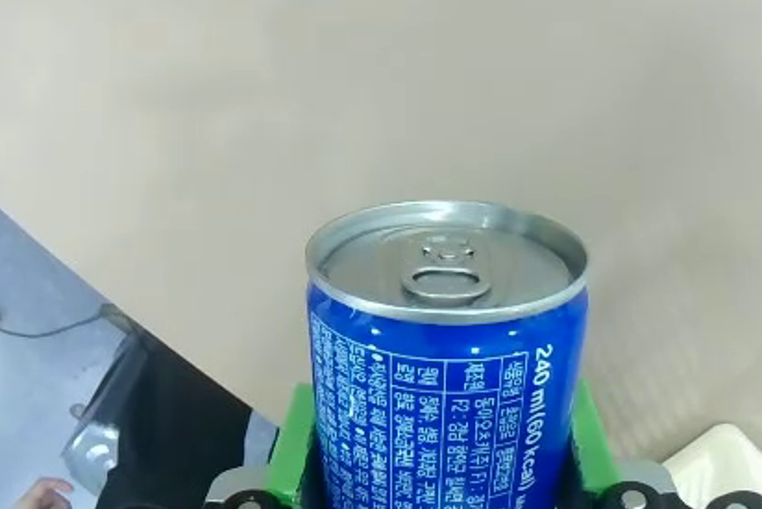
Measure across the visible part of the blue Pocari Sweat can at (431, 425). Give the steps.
Physical size ≈ 4.6 cm
Edge pixels: (317, 425), (568, 425)
Apparent size = 568 - 317 = 251 px
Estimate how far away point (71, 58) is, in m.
0.383
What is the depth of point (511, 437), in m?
0.110
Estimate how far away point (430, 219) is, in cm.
13.7
